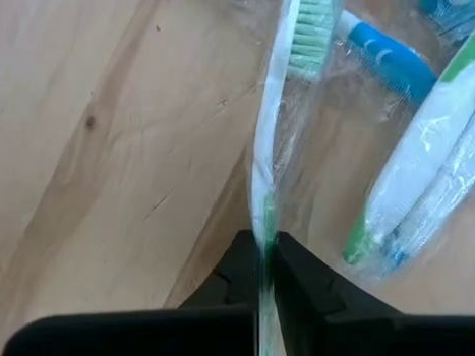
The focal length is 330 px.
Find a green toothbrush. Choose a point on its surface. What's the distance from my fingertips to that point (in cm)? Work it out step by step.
Where the fingertips would meet: pixel (265, 244), depth ≈ 11.0 cm
Green toothbrush: pixel (440, 120), depth ≈ 9.6 cm
Ahead = object depth - fingertip depth = 9.6 - 11.0 = -1.4 cm
Right of the fingertips ≈ 5.1 cm
Down from the fingertips ≈ -3.8 cm
Total distance = √(ahead² + right² + down²) = √((-1.4)² + 5.1² + (-3.8)²) = 6.5 cm
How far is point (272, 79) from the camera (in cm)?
9.7
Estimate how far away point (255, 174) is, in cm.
10.1
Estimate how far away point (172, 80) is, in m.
0.094
